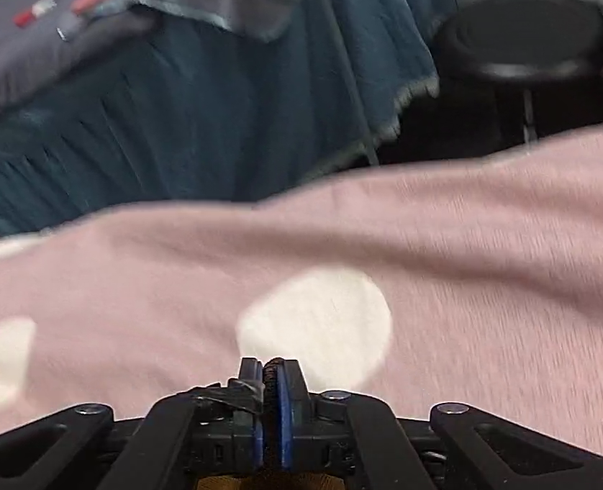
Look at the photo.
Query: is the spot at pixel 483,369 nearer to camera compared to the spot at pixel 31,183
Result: yep
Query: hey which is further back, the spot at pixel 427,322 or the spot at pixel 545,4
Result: Comparing the spot at pixel 427,322 with the spot at pixel 545,4, the object at greater depth is the spot at pixel 545,4.
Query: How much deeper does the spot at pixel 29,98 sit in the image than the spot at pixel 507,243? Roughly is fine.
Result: Along the depth axis, the spot at pixel 29,98 lies beyond the spot at pixel 507,243 by 597mm.
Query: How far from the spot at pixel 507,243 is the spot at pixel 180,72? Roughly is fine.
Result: A straight line from the spot at pixel 180,72 to the spot at pixel 507,243 would be 547mm long.
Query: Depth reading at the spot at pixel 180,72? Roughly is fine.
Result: The spot at pixel 180,72 lies at roughly 636mm from the camera.
